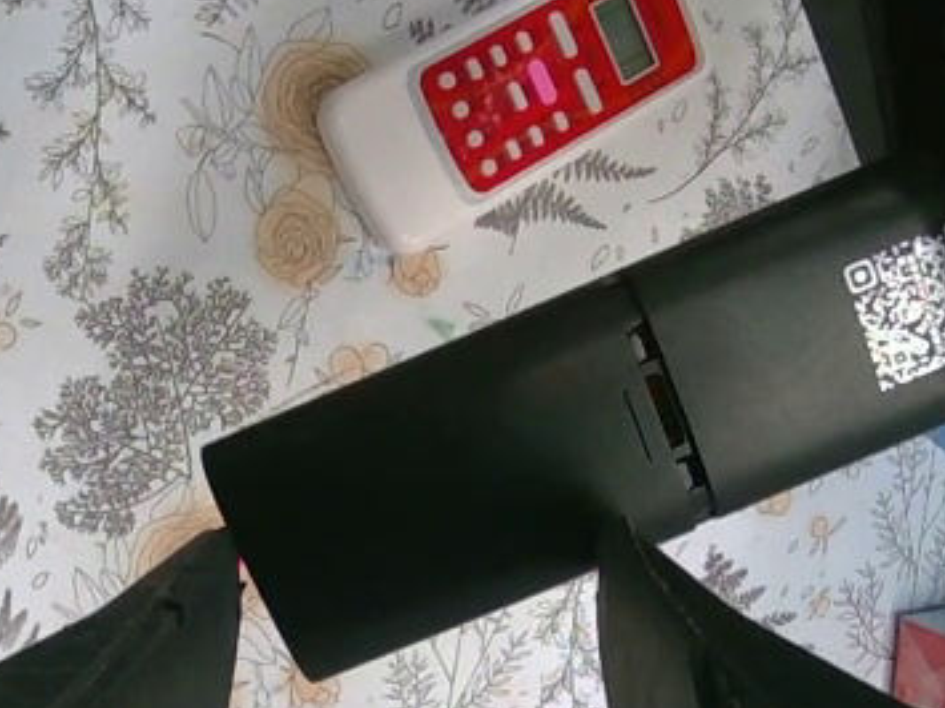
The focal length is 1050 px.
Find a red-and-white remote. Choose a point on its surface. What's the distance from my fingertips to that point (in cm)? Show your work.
Where the fingertips would meet: pixel (419, 551), depth ≈ 14.9 cm
Red-and-white remote: pixel (443, 131), depth ≈ 31.5 cm
Forward = object depth − fingertip depth = 31.5 − 14.9 = 16.6 cm
Right of the fingertips ≈ 0.5 cm
Down from the fingertips ≈ -10.5 cm
Total distance = √(forward² + right² + down²) = √(16.6² + 0.5² + (-10.5)²) = 19.6 cm
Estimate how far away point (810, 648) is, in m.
0.421
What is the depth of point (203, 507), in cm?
32.0
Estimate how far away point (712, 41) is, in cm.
36.6
